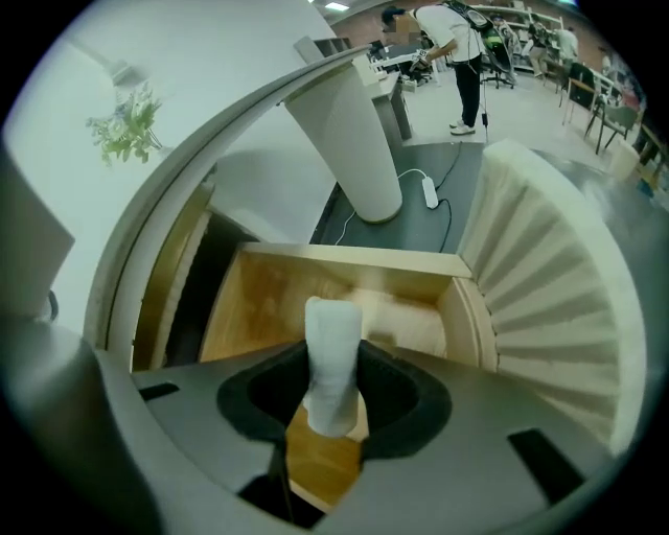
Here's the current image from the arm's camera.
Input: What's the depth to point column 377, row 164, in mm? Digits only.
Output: 524
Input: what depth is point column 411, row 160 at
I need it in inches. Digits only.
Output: 32.6
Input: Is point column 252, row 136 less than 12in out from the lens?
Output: nope
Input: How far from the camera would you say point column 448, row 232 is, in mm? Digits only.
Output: 594
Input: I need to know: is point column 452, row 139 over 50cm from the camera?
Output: yep
